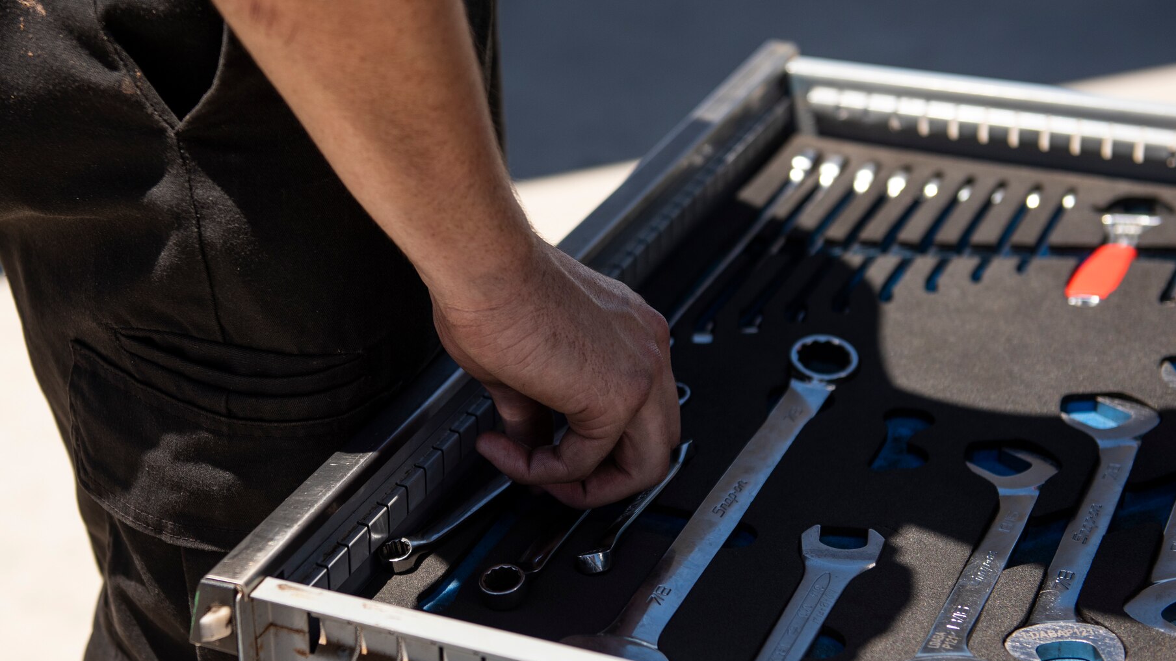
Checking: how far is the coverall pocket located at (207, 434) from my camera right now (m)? 1.08 m, roughly.
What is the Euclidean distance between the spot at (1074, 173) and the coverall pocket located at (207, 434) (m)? My estimate is 0.65 m.
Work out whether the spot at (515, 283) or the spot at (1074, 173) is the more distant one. The spot at (1074, 173) is more distant.
